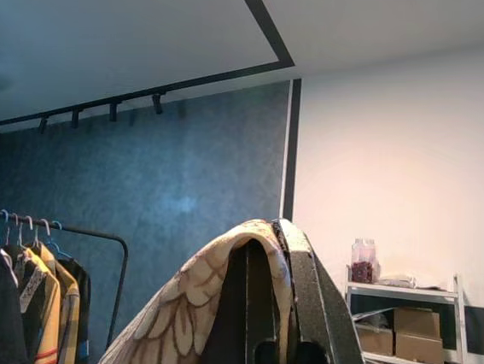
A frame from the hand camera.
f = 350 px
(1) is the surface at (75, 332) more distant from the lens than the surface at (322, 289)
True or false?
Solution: True.
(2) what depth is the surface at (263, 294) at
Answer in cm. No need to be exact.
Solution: It's 7 cm away.
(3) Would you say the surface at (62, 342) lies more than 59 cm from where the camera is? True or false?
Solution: True.
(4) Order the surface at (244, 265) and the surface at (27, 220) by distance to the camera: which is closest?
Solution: I'd say the surface at (244, 265).
